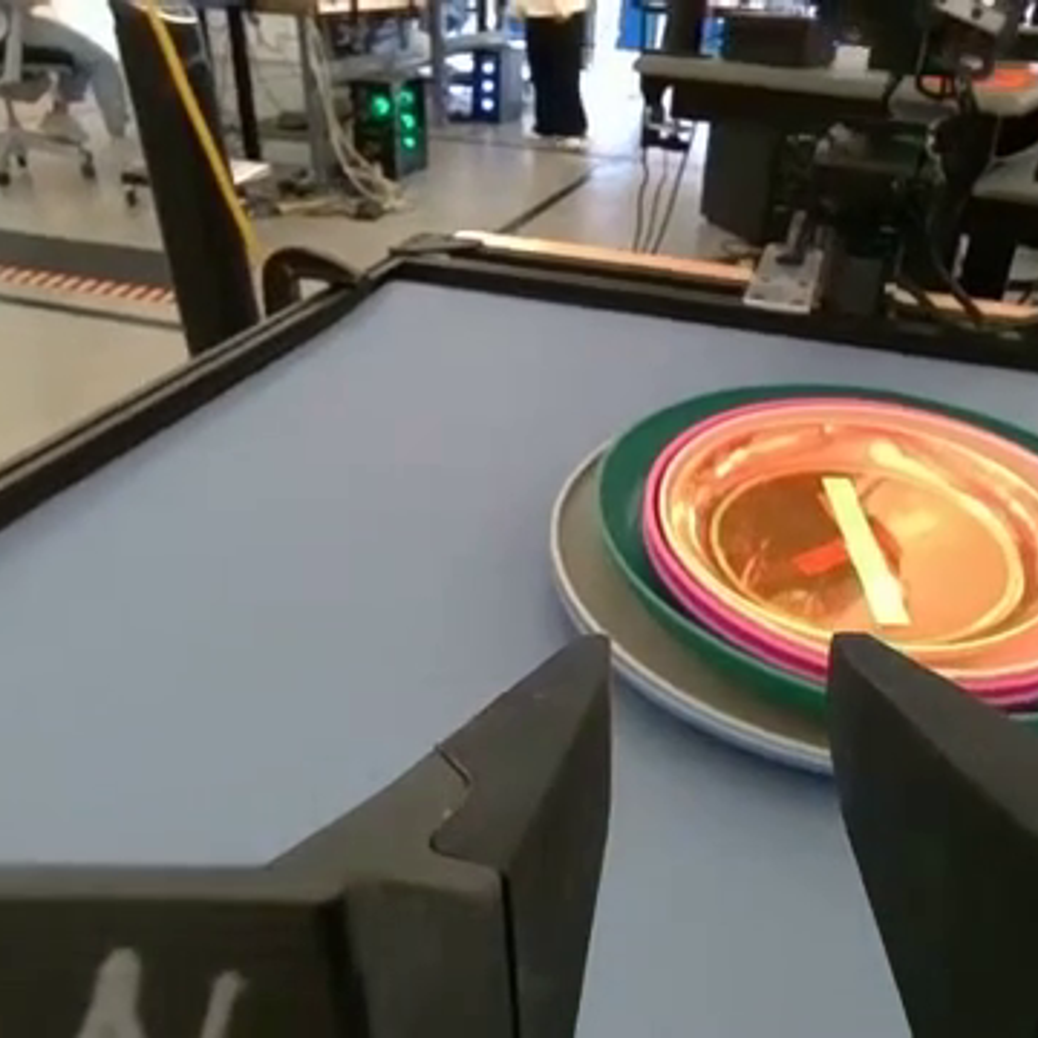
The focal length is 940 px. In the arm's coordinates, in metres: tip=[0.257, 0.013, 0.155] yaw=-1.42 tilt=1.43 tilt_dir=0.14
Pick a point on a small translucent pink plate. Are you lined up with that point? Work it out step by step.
Small translucent pink plate: at (860, 549)
Where the gripper would land, going straight down: below the image
Offset right in the image ≈ 0.089 m
Offset up in the image ≈ 0.242 m
Image right, in the arm's axes = (cos(yaw), sin(yaw)) = (cos(-1.42), sin(-1.42)) = (0.150, -0.989)
Image up, in the arm's axes = (-sin(yaw), cos(yaw)) = (0.989, 0.150)
Move = offset right · image right + offset up · image up = 0.089 · (0.150, -0.989) + 0.242 · (0.989, 0.150) = (0.253, -0.052) m
Target = tip + move = (0.257, 0.013) + (0.253, -0.052) = (0.510, -0.039) m
Distance to move = √(0.253² + (-0.052)²) = 0.258 m
Lined up (within 0.02 m)? 0.258 ≥ 0.02, so no
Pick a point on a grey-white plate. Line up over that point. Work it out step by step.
Grey-white plate: at (684, 696)
Where the gripper would land, going straight down: below the image
Offset right in the image ≈ 0.017 m
Offset up in the image ≈ 0.169 m
Image right, in the arm's axes = (cos(yaw), sin(yaw)) = (cos(-1.42), sin(-1.42)) = (0.150, -0.989)
Image up, in the arm's axes = (-sin(yaw), cos(yaw)) = (0.989, 0.150)
Move = offset right · image right + offset up · image up = 0.017 · (0.150, -0.989) + 0.169 · (0.989, 0.150) = (0.170, 0.009) m
Target = tip + move = (0.257, 0.013) + (0.170, 0.009) = (0.427, 0.022) m
Distance to move = √(0.170² + 0.009²) = 0.170 m
Lined up before moving (within 0.02 m)? 0.170 ≥ 0.02, so no
